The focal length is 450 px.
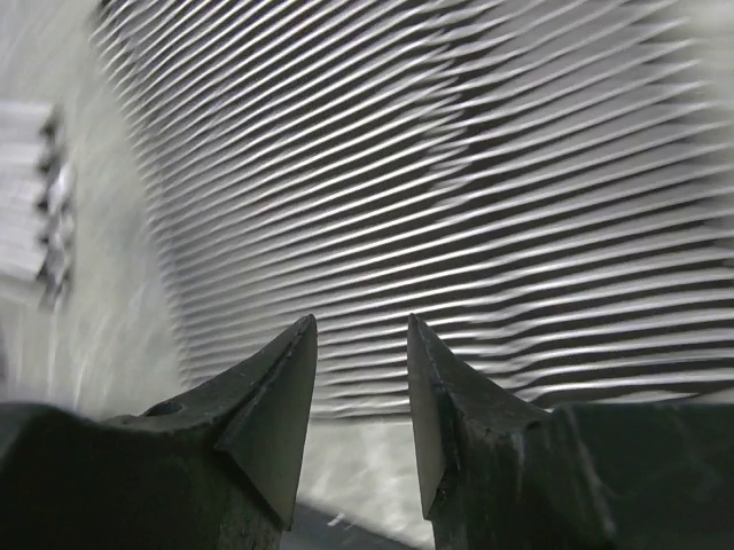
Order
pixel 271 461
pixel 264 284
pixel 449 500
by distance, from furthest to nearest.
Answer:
pixel 264 284 → pixel 271 461 → pixel 449 500

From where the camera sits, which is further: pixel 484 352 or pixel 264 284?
pixel 264 284

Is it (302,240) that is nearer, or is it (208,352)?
(302,240)

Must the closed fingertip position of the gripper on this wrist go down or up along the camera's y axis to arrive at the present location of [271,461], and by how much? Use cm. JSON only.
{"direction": "down", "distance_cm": 2.0}

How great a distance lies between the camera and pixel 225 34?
33.6cm

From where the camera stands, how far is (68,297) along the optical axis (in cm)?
50.6

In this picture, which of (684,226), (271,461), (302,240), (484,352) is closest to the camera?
(271,461)

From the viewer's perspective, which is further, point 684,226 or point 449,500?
point 684,226

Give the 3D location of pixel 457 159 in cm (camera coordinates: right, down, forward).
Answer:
(4.7, -6.6, 26.4)

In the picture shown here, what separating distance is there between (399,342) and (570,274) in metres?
0.116

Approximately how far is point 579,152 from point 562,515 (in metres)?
0.233

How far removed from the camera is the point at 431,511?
85mm

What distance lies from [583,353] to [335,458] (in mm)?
203

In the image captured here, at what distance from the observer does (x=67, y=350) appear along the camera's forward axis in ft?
1.728

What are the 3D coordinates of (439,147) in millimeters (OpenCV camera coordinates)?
(38, -75, 269)

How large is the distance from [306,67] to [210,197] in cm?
13.5

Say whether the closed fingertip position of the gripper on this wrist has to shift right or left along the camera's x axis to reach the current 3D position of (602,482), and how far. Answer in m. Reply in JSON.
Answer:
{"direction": "right", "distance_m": 0.021}

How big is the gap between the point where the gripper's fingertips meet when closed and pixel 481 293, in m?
0.138

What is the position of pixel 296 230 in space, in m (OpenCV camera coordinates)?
(-0.059, -0.031, 0.331)

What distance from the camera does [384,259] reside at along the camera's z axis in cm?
29.8

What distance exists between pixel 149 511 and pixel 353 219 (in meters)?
0.263

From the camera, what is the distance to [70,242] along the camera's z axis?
48.7cm

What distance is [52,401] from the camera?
56.8 centimetres

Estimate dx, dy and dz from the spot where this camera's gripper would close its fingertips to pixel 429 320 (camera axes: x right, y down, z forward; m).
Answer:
(0.039, 0.012, 0.139)

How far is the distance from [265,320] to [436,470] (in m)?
0.300

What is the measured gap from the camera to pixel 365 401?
32.4 centimetres

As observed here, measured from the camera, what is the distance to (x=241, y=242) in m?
0.360
